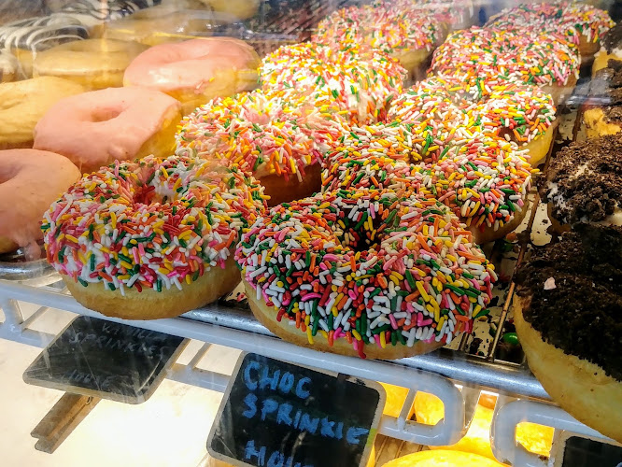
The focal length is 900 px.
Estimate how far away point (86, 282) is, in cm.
39.0
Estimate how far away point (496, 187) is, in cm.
42.4
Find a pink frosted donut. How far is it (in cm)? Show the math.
Pixel: (110, 127)
Edge pixels: (35, 134), (179, 118)
Span in pixels = sqrt((179 - 35)^2 + (134 - 118)^2) = 145 px
True span: about 7.7 cm
Depth = focal length * true span / span in pixels = 900 * 7.7 / 145 = 47.8 cm
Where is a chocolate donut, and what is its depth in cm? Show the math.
Pixel: (575, 323)
Edge pixels: (566, 233), (586, 424)
Span in pixels = sqrt((586 - 566)^2 + (424 - 233)^2) = 192 px
True span: about 7.2 cm
Depth = focal length * true span / span in pixels = 900 * 7.2 / 192 = 33.8 cm
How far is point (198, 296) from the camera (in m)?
0.394
